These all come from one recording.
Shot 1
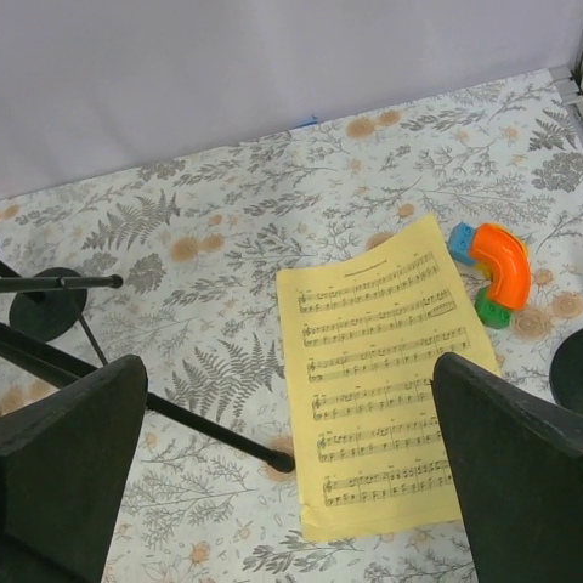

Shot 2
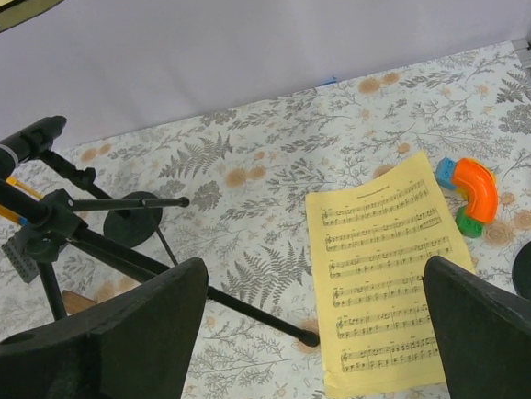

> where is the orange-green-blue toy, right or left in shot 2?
Right.
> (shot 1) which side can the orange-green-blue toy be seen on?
Right.
